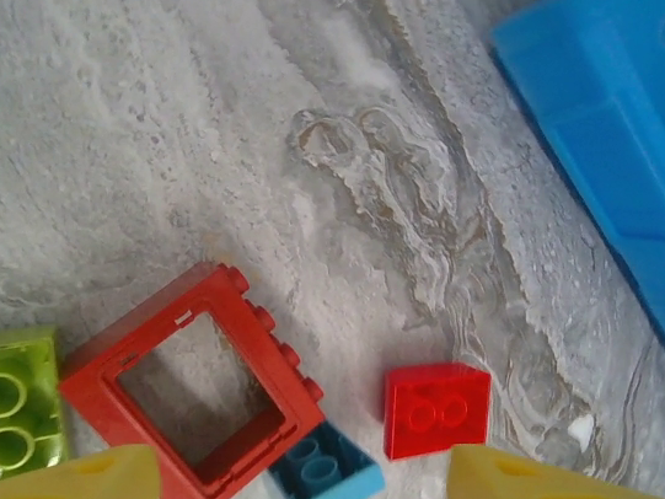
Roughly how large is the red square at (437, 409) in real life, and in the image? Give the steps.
True span ≈ 3.5 cm
Edges: (436, 364), (439, 451)
Span in pixels = √((439 − 436)² + (451 − 364)²) = 87 px
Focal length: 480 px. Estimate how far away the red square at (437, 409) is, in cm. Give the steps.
Depth = focal length × true span / span in pixels = 480 × 3.5 / 87 = 19.3 cm
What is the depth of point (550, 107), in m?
0.185
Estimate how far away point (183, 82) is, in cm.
16.5
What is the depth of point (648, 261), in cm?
21.1
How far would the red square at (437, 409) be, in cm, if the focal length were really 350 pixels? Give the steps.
Depth = focal length × true span / span in pixels = 350 × 3.5 / 87 = 14.1 cm
